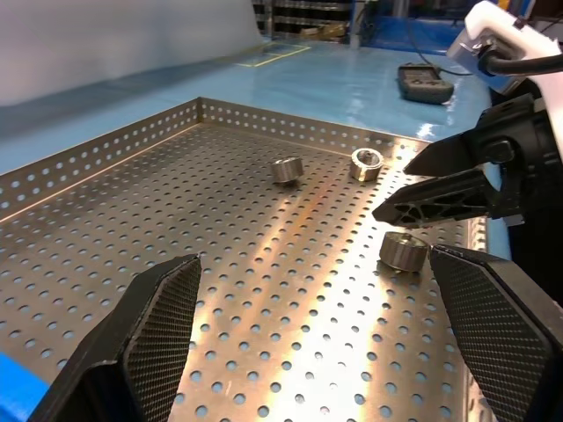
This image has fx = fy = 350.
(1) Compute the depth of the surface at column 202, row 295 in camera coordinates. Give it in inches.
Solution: around 10 in
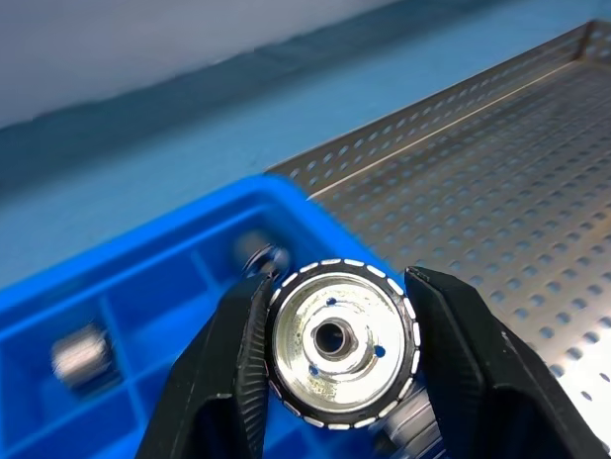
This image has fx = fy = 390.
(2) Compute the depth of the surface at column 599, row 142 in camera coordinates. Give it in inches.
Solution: around 14 in
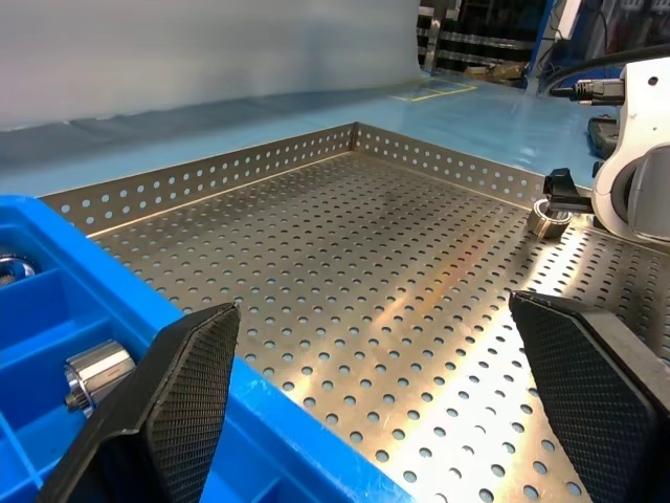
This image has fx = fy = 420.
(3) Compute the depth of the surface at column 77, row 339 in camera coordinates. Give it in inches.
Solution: around 8 in
